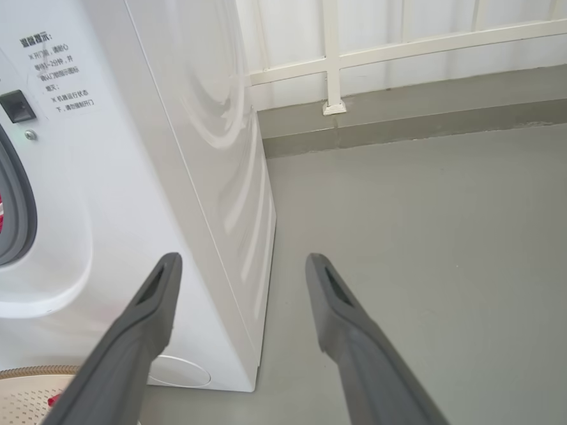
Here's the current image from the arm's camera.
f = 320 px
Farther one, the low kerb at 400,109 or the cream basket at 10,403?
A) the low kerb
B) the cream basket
A
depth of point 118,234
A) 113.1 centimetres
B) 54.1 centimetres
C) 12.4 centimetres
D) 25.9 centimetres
D
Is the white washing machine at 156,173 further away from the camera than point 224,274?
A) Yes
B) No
B
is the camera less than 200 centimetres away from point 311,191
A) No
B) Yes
B
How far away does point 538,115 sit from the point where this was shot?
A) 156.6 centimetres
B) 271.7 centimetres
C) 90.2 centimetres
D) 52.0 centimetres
C
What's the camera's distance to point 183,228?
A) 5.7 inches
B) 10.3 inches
B
